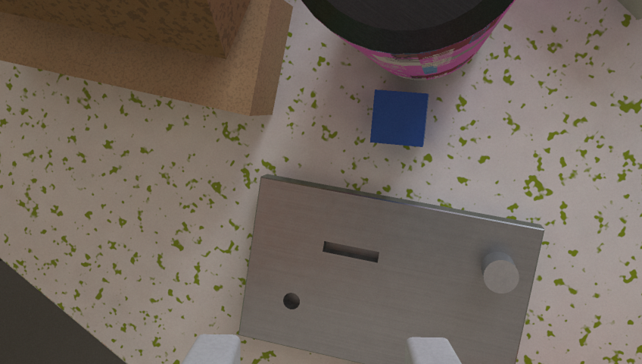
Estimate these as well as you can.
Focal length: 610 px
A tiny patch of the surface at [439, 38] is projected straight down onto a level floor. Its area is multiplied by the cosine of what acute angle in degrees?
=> 45 deg
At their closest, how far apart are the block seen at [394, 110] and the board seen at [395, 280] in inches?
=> 0.9in
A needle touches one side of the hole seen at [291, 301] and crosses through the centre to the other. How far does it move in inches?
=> 0.3in
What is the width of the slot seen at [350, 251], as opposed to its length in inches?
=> 0.2in
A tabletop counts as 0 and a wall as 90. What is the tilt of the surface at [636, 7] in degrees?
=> 90 deg
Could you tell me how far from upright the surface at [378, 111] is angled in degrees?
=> 90 deg
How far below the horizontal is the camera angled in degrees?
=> 77 deg
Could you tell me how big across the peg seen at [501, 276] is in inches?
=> 0.5in
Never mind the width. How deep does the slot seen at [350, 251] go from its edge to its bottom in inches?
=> 0.3in
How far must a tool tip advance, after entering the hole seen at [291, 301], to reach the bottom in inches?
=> 0.3in
